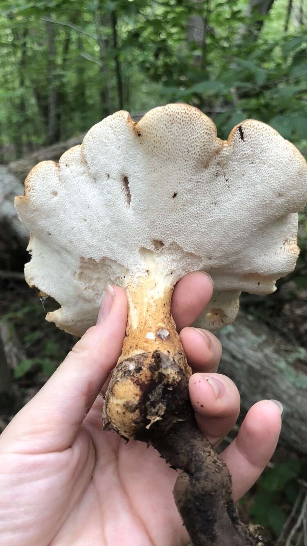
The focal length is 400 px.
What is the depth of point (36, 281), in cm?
21.3
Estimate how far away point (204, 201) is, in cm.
17.0
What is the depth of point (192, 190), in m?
0.168
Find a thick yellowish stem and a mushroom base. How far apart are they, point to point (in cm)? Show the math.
Thick yellowish stem: pixel (146, 362), depth: about 16.9 cm
Mushroom base: pixel (147, 392), depth: about 16.4 cm
Gap in the image plane: about 1.1 cm
Depth gap = 16.9 - 16.4 = 0.5 cm
Total distance = sqrt(gap in the image plane^2 + depth gap^2) = sqrt(1.1^2 + 0.5^2) = 1.2 cm
